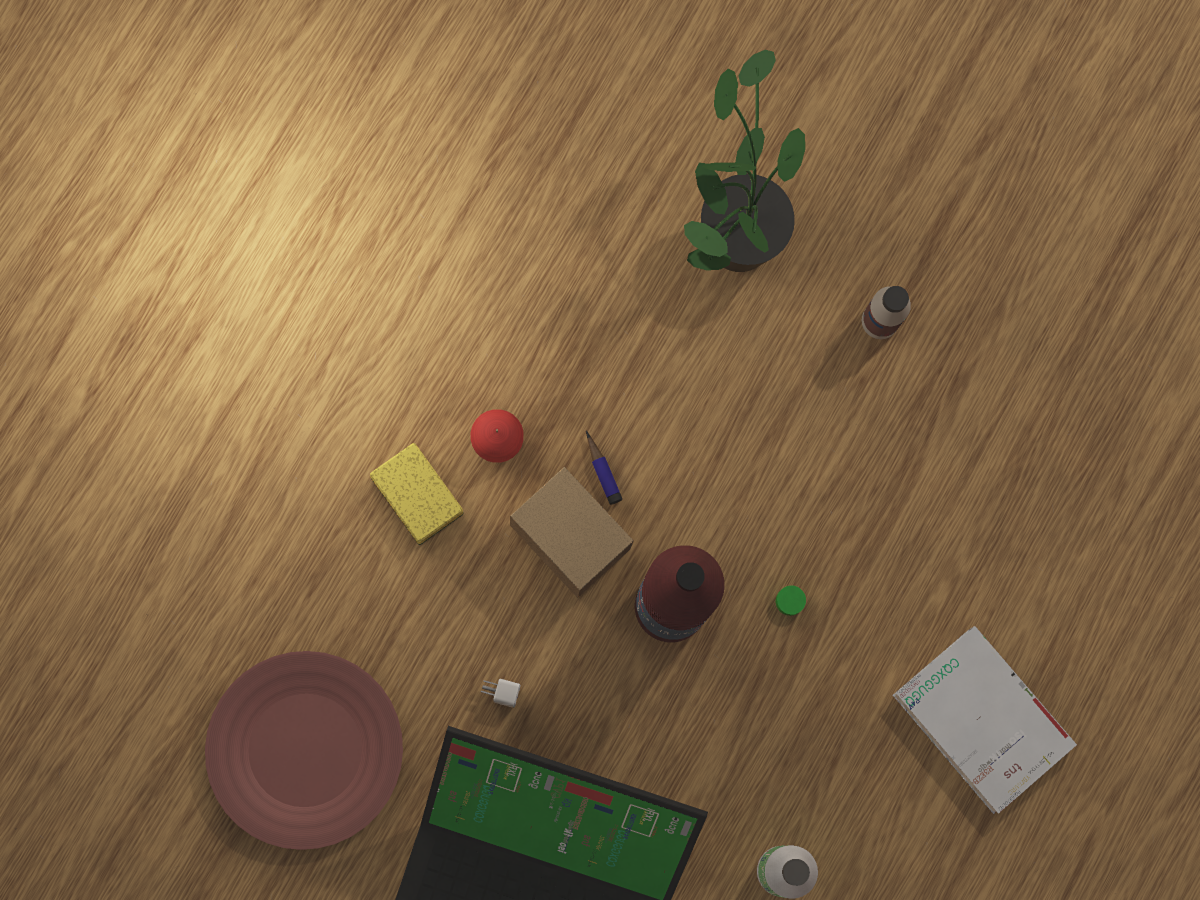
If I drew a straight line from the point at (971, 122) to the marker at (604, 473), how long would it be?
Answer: About 2.1 ft.
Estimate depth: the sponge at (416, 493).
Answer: About 9.1 ft.
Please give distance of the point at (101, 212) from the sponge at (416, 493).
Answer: About 1.7 ft.
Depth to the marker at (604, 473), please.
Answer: About 9.2 ft.
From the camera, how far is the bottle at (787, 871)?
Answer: About 8.5 ft.
